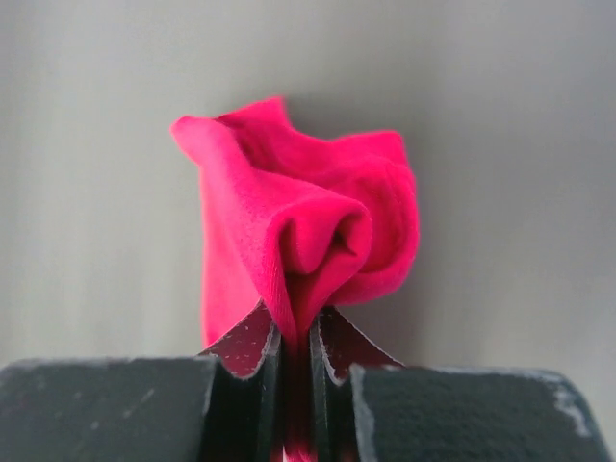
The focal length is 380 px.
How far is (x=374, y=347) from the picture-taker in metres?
0.083

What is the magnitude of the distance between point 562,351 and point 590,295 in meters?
0.039

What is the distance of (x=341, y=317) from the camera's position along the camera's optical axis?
104 mm

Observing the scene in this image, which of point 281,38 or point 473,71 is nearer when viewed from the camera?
point 473,71

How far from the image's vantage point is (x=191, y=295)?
332mm

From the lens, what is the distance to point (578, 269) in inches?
8.90

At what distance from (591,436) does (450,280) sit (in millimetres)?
234

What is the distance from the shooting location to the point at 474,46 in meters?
0.237

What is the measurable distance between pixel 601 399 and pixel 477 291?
9.4cm

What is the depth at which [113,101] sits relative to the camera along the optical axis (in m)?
0.346

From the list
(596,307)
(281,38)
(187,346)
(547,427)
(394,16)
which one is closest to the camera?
(547,427)

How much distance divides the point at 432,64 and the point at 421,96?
21mm

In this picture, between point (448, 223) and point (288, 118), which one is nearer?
point (448, 223)

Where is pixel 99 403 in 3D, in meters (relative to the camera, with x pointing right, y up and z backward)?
(-0.017, -0.014, -0.031)

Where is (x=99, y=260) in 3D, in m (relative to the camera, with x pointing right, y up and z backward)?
(-0.206, -0.026, -0.369)

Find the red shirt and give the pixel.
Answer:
(308, 226)

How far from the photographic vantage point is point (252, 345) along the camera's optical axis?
8.4cm

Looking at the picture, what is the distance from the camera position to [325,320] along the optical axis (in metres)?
0.100
